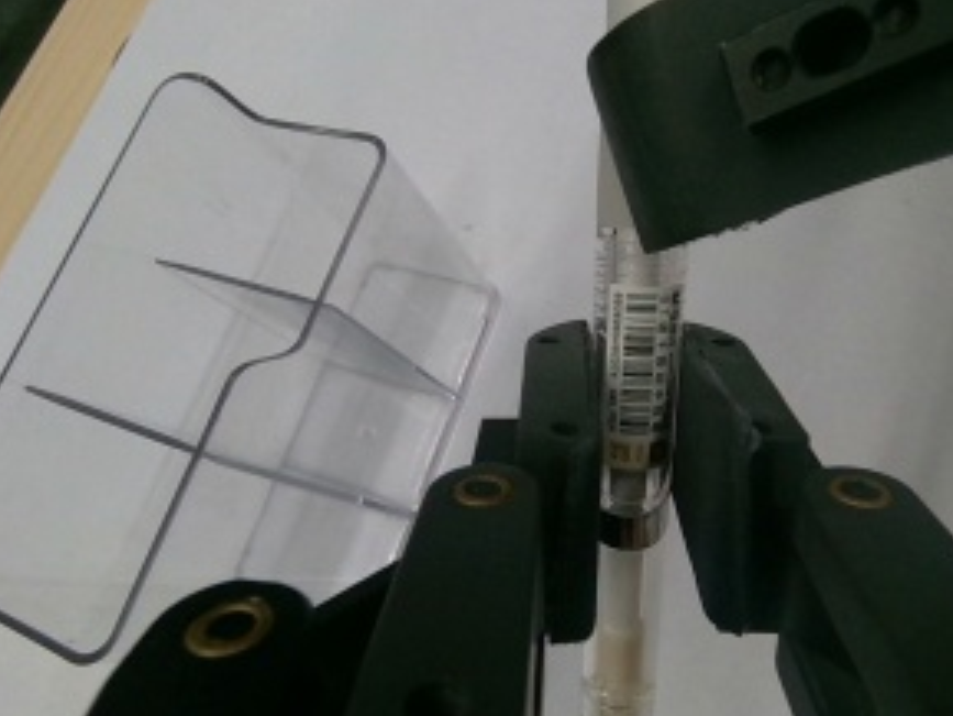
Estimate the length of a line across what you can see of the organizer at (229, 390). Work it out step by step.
True span ~ 12.8 cm
Edge pixels: (92, 657), (374, 139)
Span in pixels = sqrt((374 - 92)**2 + (657 - 139)**2) = 590 px
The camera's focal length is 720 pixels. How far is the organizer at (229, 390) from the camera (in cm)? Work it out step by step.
Depth = focal length * true span / span in pixels = 720 * 12.8 / 590 = 15.6 cm
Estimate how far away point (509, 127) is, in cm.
27.6
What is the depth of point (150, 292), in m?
0.190
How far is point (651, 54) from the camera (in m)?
0.069
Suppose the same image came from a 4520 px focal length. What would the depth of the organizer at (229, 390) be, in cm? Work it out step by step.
Depth = focal length * true span / span in pixels = 4520 * 12.8 / 590 = 98.1 cm
